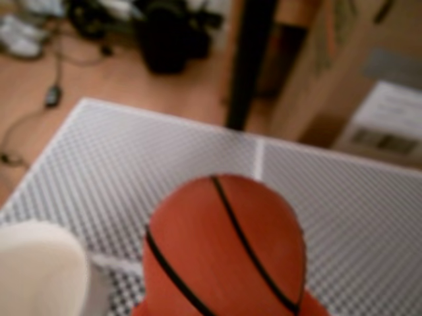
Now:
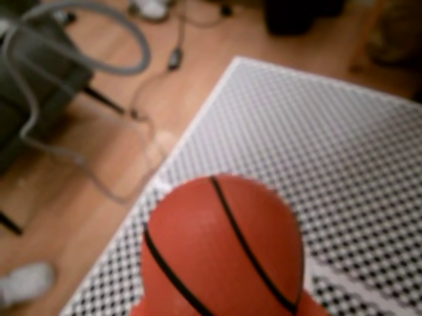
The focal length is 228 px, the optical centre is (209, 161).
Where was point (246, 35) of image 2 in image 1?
[128, 74]
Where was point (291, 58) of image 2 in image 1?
[172, 94]
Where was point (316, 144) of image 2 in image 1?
[152, 169]
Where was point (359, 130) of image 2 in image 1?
[184, 153]
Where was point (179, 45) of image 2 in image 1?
[57, 83]
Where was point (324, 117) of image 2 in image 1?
[159, 146]
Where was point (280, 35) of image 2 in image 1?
[160, 74]
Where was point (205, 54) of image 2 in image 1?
[87, 91]
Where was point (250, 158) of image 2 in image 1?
[95, 190]
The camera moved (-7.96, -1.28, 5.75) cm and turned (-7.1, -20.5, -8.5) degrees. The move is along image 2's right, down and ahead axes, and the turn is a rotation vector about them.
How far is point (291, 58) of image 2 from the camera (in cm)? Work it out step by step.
Match in image 1: (172, 94)
Lens distortion: small
Without the rotation = (172, 94) rotated by (7.1, 20.5, 8.5) degrees = (268, 62)
Disparity in x = 268 − 291 = -23 px
Pixels from centre = 268 − 209 = 59 px
Depth = (focal length × move right − pixels from centre × move ahead) / disparity = (228 × (-7.96) − 59 × 5.75) / (-23) = (-1814.88 − 339.25) / (-23) = -2154.13 / (-23) = 93.7 cm
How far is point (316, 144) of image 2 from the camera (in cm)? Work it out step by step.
Match in image 1: (152, 169)
Lens distortion: small
Without the rotation = (152, 169) rotated by (7.1, 20.5, 8.5) degrees = (236, 138)
Disparity in x = 236 − 316 = -80 px
Pixels from centre = 236 − 209 = 27 px
Depth = (focal length × move right − pixels from centre × move ahead) / disparity = (228 × (-7.96) − 27 × 5.75) / (-80) = (-1814.88 − 155.25) / (-80) = -1970.13 / (-80) = 24.6 cm
